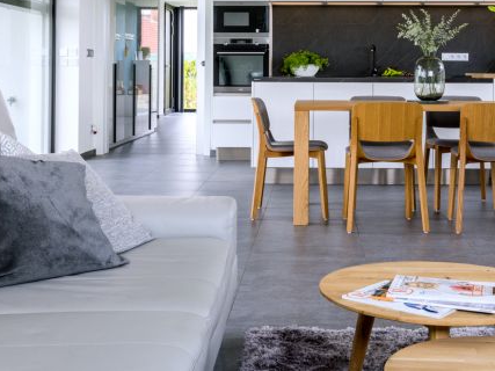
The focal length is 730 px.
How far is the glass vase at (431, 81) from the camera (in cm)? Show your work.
Endpoints: (429, 55), (429, 101)
Physical span ≈ 31.5 cm
Span in the image = 101 - 55 = 46 px
Depth = focal length · physical span / span in the image = 730 · 31.5 / 46 = 499.9 cm
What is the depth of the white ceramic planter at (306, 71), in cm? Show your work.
Endpoints: (292, 70), (320, 68)
Physical span ≈ 31.3 cm
Span in the image = √((320 - 292)² + (70 - 68)²) = 28 px
Depth = focal length · physical span / span in the image = 730 · 31.3 / 28 = 816.0 cm
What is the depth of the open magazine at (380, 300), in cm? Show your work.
Endpoints: (353, 290), (454, 311)
Physical span ≈ 26.6 cm
Span in the image = √((454 - 353)² + (311 - 290)²) = 103 px
Depth = focal length · physical span / span in the image = 730 · 26.6 / 103 = 188.5 cm
